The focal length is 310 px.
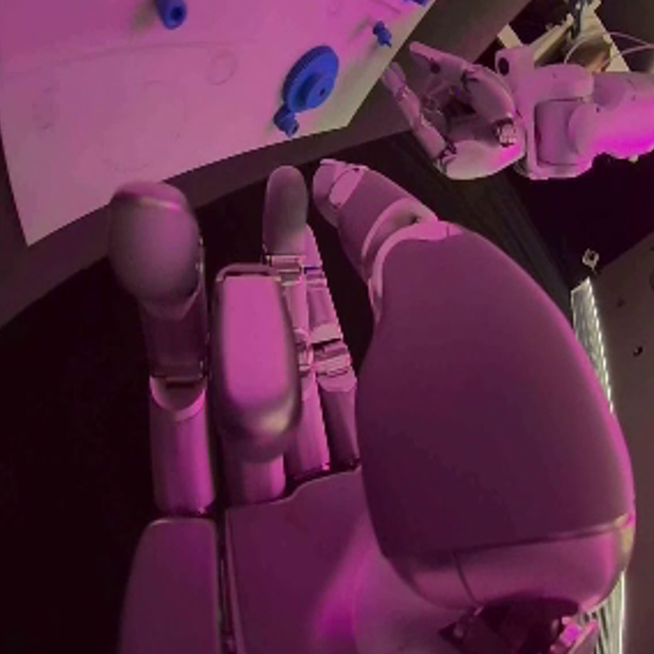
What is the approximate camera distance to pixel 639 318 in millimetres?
1576

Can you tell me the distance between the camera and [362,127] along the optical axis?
505 mm

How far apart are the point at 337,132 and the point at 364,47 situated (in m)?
0.167

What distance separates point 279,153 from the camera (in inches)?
14.37

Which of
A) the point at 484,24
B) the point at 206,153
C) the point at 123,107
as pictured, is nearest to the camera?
the point at 123,107

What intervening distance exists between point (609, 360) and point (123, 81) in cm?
269.4

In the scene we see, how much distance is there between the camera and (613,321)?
1803 mm

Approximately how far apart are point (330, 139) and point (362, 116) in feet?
0.226

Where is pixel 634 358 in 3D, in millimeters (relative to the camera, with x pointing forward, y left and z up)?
(1487, -2121, -245)

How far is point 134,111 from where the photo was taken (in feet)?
0.525

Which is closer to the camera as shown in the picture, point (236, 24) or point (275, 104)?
point (236, 24)

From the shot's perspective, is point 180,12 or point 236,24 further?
point 236,24

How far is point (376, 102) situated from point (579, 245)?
9.655 feet

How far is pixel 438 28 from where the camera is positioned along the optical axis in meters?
0.350

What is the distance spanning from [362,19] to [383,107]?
27.1 cm

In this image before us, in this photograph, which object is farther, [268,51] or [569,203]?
[569,203]

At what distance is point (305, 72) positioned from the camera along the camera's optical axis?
0.240 metres

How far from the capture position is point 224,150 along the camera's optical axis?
269mm

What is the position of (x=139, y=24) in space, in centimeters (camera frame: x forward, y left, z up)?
(11.5, 10.3, 11.7)

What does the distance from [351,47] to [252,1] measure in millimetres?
151

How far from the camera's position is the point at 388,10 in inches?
9.56

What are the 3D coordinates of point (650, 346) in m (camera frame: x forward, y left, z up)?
(1.391, -2.200, -0.182)

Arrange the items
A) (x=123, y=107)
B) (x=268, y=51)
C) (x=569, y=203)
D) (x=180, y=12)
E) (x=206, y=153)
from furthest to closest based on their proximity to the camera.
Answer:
(x=569, y=203)
(x=206, y=153)
(x=268, y=51)
(x=123, y=107)
(x=180, y=12)
